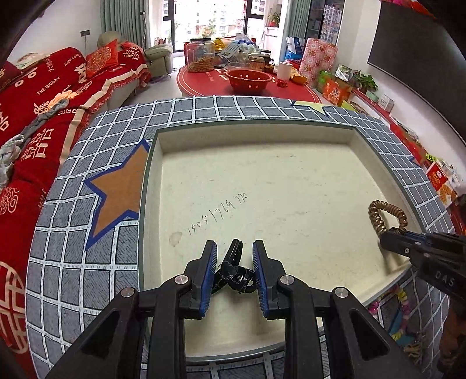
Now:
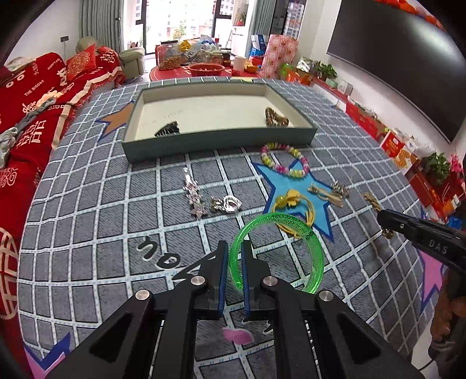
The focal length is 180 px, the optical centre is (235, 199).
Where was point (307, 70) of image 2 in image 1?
[346, 79]
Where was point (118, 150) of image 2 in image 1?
hidden
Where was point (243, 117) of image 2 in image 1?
[346, 219]
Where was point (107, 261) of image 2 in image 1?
out of view
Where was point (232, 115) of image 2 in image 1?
[330, 214]
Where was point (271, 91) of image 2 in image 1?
[368, 150]
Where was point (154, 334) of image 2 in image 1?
on the gripper
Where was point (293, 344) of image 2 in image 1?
on the gripper
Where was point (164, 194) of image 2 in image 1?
out of view
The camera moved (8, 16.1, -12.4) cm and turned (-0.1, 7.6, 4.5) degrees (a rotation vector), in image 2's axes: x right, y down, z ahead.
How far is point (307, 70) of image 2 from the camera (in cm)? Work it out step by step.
In image 1: (346, 79)
Lens distortion: too large to triangulate
Depth ≈ 195.4 cm
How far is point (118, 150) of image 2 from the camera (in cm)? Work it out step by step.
In image 1: hidden, so can't triangulate
Depth ≈ 22.1 cm
